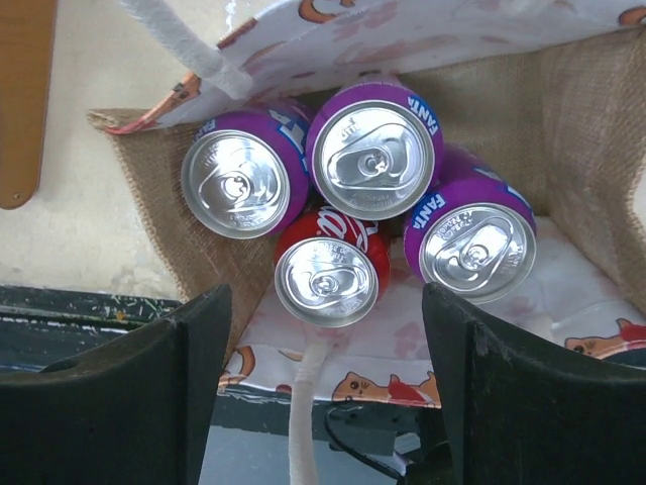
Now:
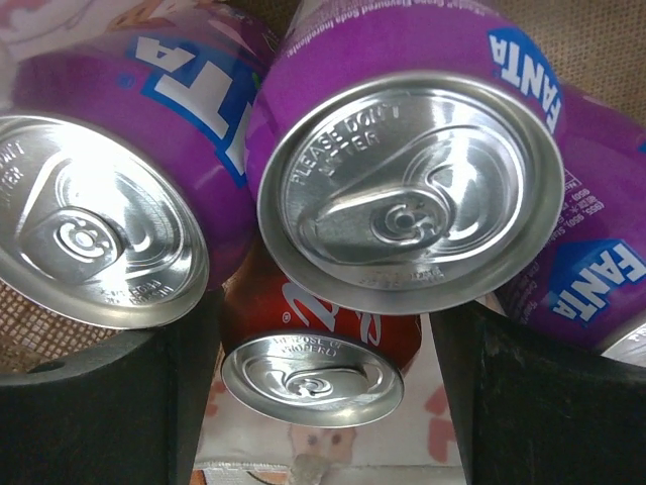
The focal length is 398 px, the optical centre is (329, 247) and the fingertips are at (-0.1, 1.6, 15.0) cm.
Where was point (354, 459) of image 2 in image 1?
[347, 351]
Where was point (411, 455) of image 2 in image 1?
[383, 352]
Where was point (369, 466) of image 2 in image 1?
[356, 355]
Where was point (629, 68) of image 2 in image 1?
[518, 152]
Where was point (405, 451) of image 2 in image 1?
[380, 350]
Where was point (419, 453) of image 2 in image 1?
[388, 352]
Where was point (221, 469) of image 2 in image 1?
[262, 346]
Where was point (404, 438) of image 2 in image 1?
[381, 344]
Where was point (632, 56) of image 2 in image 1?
[518, 146]
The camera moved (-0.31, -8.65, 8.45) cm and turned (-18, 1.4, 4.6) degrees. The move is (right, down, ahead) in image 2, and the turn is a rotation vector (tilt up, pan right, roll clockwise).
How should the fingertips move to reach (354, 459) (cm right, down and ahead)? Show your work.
Same point in image 1: (347, 351)
Lens distortion: small
With the camera's turn undone = (347, 351) rotated by (18, -1.4, -4.6) degrees = (340, 222)
Shift in y = 222 − 459 = -237 px
Pixels from centre = 222 − 247 = -25 px
Depth = (focal length × move down − pixels from centre × move ahead) ÷ shift = (398 × (-8.65) − (-25) × 8.45) ÷ (-237) = (-3442.7 − (-211.25)) ÷ (-237) = -3231.45 ÷ (-237) = 13.6 cm
Right of the camera = (x − centre x) × depth ÷ focal length = (354 − 329) × 13.6 ÷ 398 = 0.9 cm
Down from the camera = (y − centre y) × depth ÷ focal length = (459 − 247) × 13.6 ÷ 398 = 7.2 cm
Offset = (right, down, depth) − fingertips = (0.9, 7.2, 13.6) − (-0.1, 1.6, 15.0) = (1.0, 5.6, -1.4) cm
If I closed now, would that point be between the fingertips? no
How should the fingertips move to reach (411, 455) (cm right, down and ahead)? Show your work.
Same point in image 1: (383, 352)
Lens distortion: small
With the camera's turn undone = (383, 352) rotated by (18, -1.4, -4.6) degrees = (375, 221)
Shift in y = 221 − 455 = -234 px
Pixels from centre = 221 − 247 = -26 px
Depth = (focal length × move down − pixels from centre × move ahead) ÷ shift = (398 × (-8.65) − (-26) × 8.45) ÷ (-234) = (-3442.7 − (-219.7)) ÷ (-234) = -3223 ÷ (-234) = 13.8 cm
Right of the camera = (x − centre x) × depth ÷ focal length = (411 − 329) × 13.8 ÷ 398 = 2.8 cm
Down from the camera = (y − centre y) × depth ÷ focal length = (455 − 247) × 13.8 ÷ 398 = 7.2 cm
Offset = (right, down, depth) − fingertips = (2.8, 7.2, 13.8) − (-0.1, 1.6, 15.0) = (2.9, 5.6, -1.2) cm
If I closed now, would that point be between the fingertips? no
